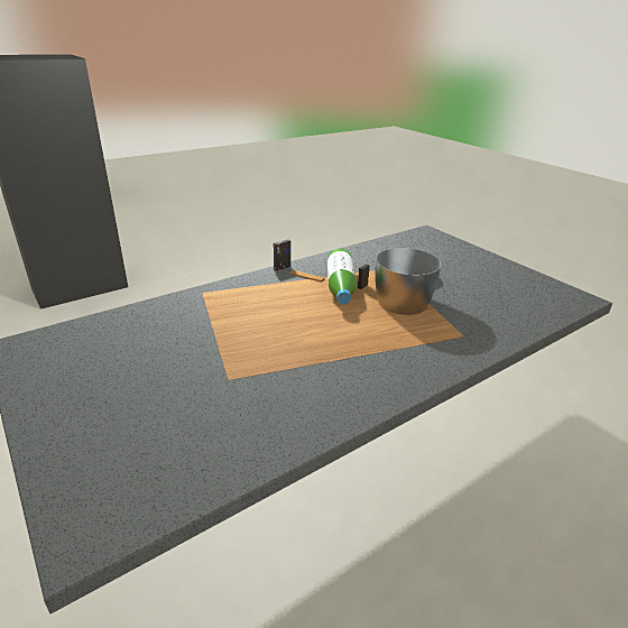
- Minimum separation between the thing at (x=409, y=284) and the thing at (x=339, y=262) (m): 0.04
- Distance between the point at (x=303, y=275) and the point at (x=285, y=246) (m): 0.09
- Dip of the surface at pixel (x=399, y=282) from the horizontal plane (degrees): 88
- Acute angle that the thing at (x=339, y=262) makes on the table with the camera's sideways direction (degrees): 90
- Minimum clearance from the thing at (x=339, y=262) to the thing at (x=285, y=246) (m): 0.09
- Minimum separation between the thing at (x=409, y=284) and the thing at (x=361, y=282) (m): 0.04
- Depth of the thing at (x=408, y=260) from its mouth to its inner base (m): 0.10
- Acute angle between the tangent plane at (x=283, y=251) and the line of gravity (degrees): 0
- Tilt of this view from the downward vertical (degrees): 59
